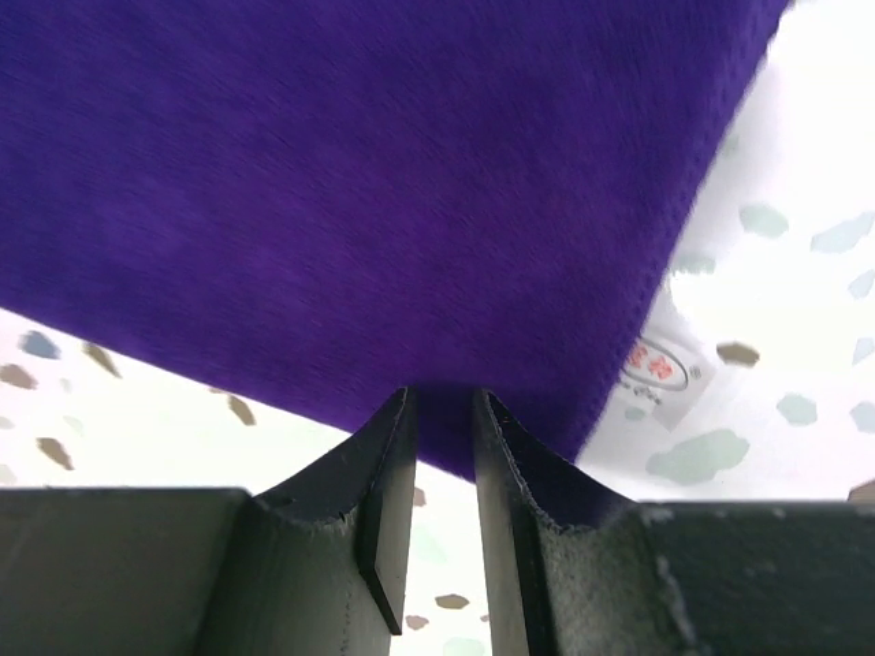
2.1 inches wide hole, the white label at pixel (666, 375) pass or not Answer: Yes
How far are the white label at pixel (666, 375) and the deep purple terry-cloth towel at pixel (311, 205) from each other? Answer: 4.3 inches
Quick one: depth of the white label at pixel (666, 375)? Answer: 5.8 inches
